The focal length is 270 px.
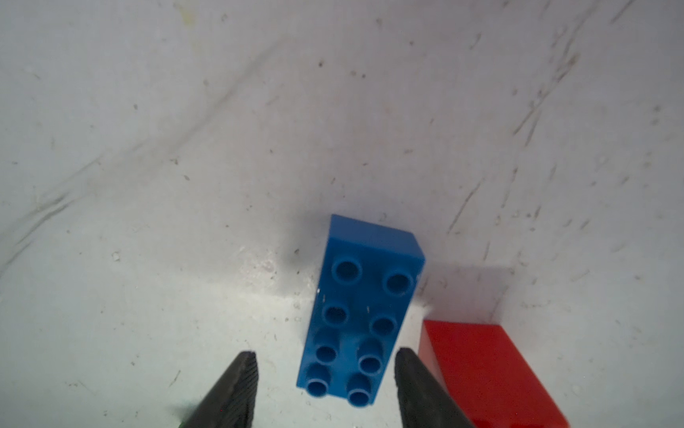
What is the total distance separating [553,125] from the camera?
9.1cm

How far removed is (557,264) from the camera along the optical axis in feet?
0.35

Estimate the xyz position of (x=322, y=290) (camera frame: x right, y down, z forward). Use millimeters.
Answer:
(-7, 24, 90)

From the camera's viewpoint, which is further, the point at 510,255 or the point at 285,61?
the point at 510,255

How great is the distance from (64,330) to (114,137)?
10.3 centimetres

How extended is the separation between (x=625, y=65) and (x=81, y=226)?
20.2cm

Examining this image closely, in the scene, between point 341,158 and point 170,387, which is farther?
point 170,387

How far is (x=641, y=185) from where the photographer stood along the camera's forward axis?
97 millimetres

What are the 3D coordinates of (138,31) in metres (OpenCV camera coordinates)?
(-0.067, -0.056, 0.083)

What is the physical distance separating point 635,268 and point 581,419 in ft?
0.24

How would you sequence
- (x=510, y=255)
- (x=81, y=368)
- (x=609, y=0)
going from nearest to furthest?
(x=609, y=0)
(x=510, y=255)
(x=81, y=368)

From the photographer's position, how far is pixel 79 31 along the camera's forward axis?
0.272ft

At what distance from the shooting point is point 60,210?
104mm

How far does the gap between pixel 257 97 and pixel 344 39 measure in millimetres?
33

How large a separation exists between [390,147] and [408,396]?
75 millimetres

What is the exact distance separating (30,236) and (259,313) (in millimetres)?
106

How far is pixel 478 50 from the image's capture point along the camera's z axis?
84 millimetres

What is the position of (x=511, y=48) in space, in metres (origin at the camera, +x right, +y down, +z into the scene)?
(0.051, -0.046, 0.084)

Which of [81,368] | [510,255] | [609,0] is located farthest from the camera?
[81,368]

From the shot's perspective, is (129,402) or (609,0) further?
(129,402)

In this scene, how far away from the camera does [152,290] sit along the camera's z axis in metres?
0.12

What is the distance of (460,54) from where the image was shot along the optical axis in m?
0.09

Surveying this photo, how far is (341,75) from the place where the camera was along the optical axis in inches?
3.41
